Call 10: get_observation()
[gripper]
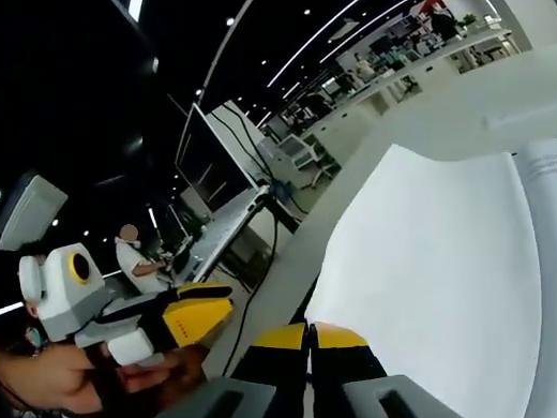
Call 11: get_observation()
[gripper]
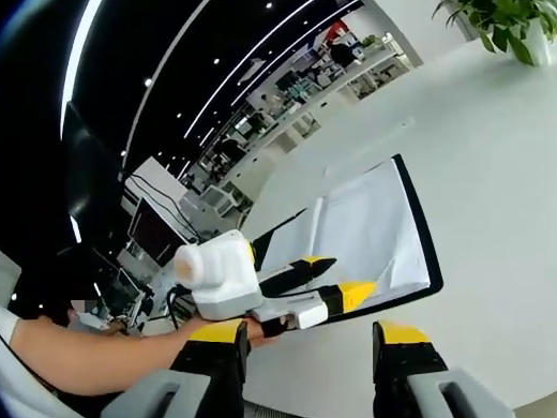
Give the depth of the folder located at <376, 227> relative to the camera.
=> 31.3 centimeters
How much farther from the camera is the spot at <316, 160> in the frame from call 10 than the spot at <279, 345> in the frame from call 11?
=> 276.9 centimeters
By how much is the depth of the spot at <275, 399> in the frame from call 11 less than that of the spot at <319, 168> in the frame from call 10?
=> 304.2 centimeters
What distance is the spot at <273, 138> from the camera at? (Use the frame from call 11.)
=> 275.6 centimeters
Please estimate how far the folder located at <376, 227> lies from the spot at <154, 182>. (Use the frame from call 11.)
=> 477.5 centimeters
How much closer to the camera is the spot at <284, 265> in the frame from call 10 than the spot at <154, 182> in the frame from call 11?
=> 373.7 centimeters
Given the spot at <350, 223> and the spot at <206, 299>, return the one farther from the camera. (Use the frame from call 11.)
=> the spot at <350, 223>
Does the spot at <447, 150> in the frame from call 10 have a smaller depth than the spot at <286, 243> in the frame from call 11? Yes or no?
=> yes
